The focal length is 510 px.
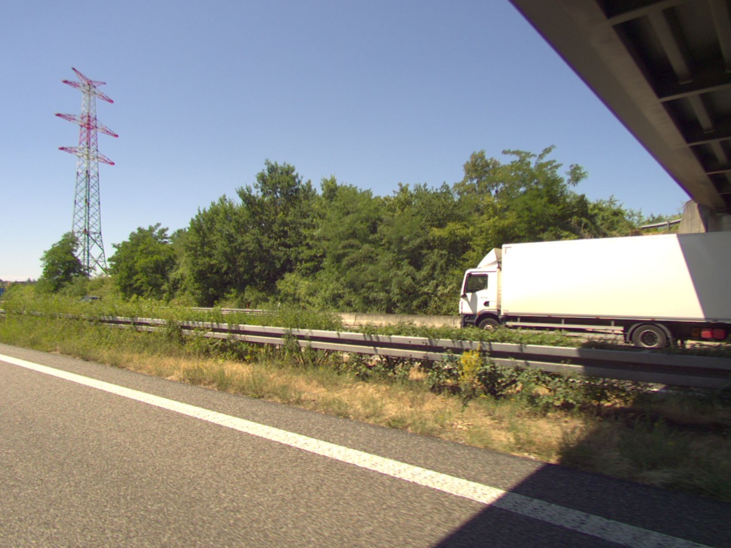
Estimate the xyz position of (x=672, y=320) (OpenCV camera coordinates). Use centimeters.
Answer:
(926, 138, 1611)

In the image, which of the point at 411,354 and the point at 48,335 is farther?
the point at 48,335

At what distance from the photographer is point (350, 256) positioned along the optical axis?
37384 mm

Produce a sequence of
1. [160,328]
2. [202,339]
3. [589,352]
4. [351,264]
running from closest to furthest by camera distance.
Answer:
[589,352] < [202,339] < [160,328] < [351,264]

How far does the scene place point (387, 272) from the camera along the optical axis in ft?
117

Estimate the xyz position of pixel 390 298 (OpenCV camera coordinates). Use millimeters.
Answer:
(1600, 1545, 33175)

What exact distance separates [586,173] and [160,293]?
1743 inches

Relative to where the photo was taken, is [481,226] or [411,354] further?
[481,226]

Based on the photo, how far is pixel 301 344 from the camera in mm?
8522

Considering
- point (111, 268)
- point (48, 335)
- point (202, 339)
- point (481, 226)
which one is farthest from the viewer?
point (111, 268)

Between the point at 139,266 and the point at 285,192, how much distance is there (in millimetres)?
20937

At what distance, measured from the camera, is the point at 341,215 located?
3790 centimetres

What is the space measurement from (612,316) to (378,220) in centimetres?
2574

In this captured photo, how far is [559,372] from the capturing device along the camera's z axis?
6.16m

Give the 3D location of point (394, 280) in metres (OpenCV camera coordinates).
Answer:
(1.84, 0.39, 33.46)

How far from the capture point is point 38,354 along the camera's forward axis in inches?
446

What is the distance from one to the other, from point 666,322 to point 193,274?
44.2m

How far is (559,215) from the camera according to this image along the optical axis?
34291 millimetres

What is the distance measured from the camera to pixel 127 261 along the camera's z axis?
5809 cm

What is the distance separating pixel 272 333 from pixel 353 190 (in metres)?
32.2

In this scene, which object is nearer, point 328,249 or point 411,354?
point 411,354

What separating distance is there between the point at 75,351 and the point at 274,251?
34.5 m

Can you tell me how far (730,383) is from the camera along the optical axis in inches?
200
